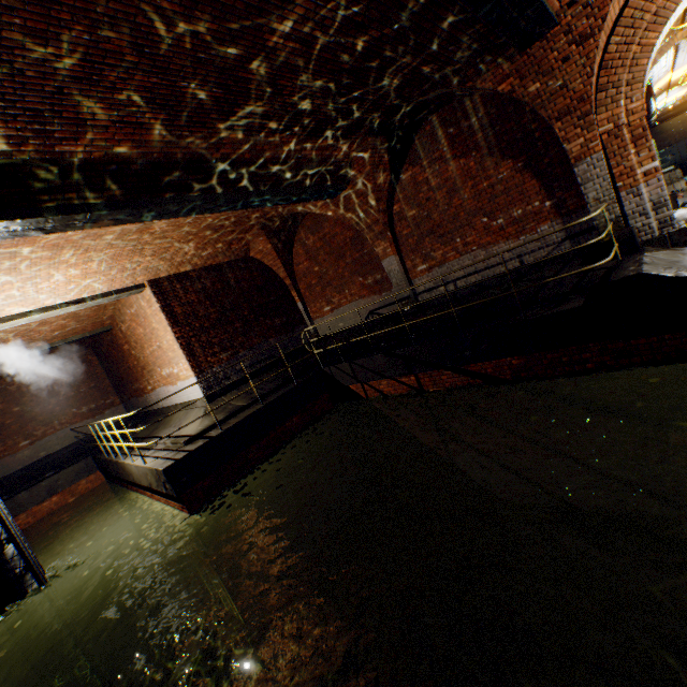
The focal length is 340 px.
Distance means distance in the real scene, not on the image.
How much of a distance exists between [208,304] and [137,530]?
10643mm

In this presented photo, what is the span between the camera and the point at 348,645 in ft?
24.0

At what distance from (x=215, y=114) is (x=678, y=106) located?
26026mm

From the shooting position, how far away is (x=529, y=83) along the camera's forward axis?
632 cm

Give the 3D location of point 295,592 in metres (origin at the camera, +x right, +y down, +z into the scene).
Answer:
(-1.17, 6.10, 8.43)

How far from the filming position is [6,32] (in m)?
2.79

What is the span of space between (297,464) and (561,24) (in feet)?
34.3

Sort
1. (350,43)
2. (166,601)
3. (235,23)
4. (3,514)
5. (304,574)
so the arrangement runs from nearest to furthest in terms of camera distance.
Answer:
(235,23) < (350,43) < (3,514) < (304,574) < (166,601)

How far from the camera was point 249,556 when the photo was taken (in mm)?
8055

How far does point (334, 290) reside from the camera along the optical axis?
1224 centimetres

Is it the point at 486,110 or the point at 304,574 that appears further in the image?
the point at 304,574

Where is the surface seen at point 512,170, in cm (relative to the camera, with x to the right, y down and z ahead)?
(373, -382, 757)

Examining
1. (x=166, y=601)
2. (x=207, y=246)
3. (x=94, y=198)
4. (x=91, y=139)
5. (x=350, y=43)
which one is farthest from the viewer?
(x=166, y=601)

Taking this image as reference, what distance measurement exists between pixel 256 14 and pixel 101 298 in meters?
8.19

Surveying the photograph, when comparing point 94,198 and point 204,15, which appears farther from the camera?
point 94,198

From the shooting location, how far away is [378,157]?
8.40 metres

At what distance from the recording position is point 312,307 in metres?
13.3

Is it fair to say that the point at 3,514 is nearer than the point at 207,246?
Yes

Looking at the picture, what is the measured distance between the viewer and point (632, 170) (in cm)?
633

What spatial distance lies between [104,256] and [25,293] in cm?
181

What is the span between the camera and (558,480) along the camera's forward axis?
7.20 metres

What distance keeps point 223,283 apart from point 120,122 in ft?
24.6

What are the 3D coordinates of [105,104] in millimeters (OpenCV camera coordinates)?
(-2659, -2671, 3842)
